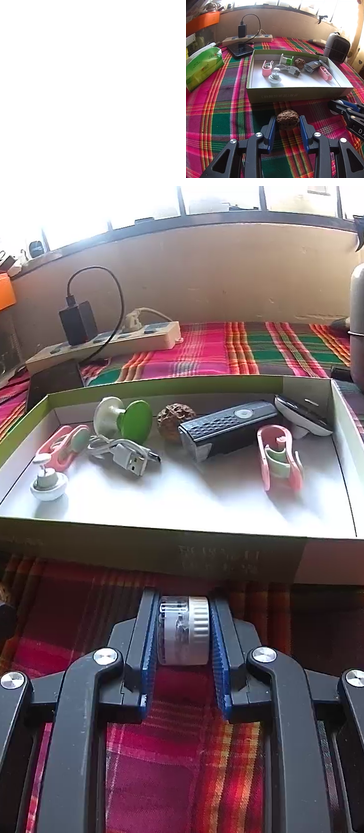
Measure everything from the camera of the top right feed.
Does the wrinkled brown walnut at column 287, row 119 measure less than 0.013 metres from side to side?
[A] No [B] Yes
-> A
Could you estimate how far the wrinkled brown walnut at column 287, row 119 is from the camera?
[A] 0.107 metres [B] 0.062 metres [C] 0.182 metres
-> A
